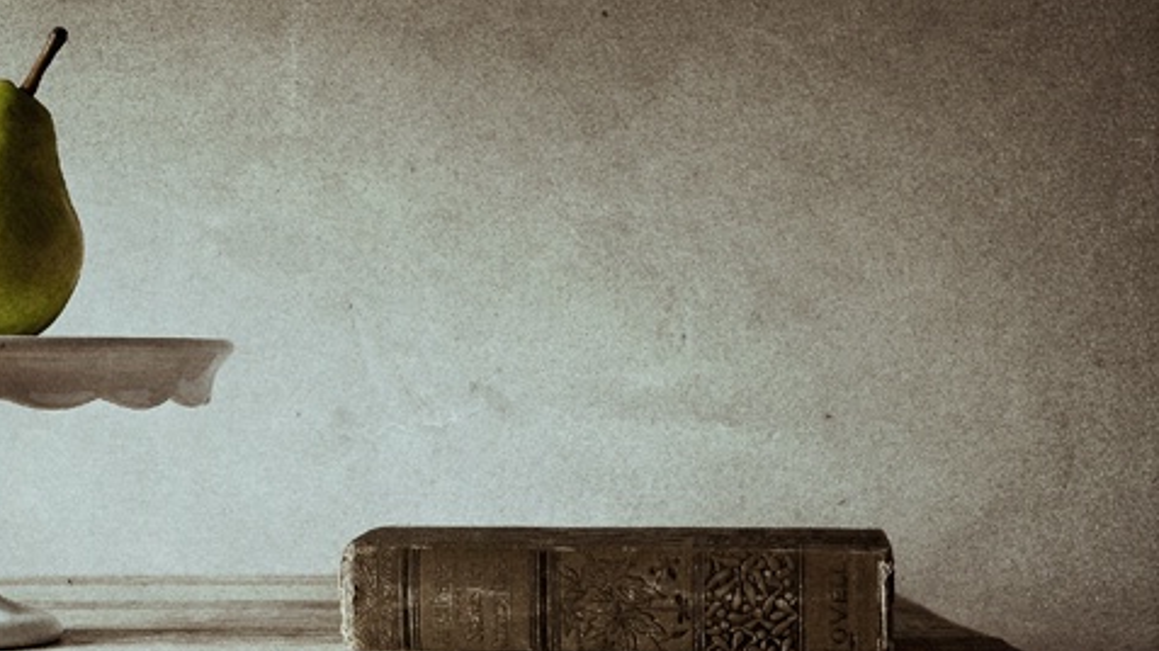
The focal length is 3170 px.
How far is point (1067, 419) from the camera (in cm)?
147.3
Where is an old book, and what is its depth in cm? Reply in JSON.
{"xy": [618, 591], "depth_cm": 114.1}
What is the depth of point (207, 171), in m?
1.478
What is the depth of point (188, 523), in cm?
149.1
